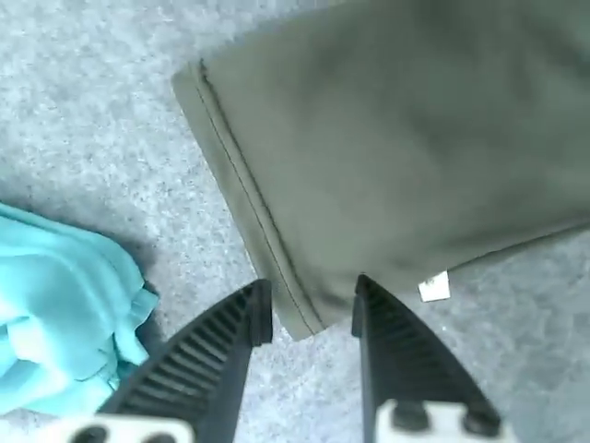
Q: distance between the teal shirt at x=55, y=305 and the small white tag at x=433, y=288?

194 mm

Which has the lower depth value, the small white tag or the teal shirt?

the teal shirt

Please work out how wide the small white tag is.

16 mm

